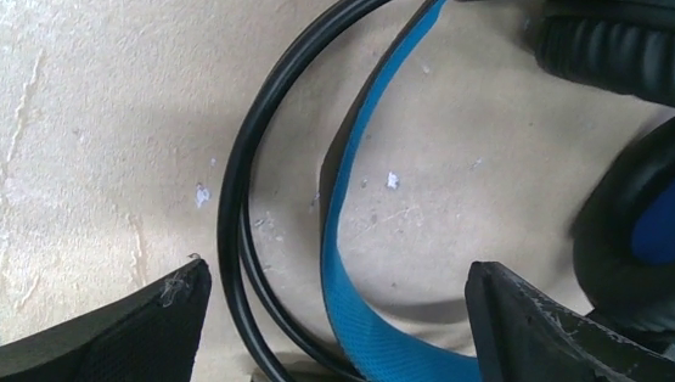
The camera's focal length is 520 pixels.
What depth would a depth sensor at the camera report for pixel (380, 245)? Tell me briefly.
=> Roughly 8.4 in from the viewpoint.
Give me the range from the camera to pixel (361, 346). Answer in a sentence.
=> That's 6.9 in.
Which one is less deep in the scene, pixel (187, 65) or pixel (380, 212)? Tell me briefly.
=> Closer: pixel (187, 65)
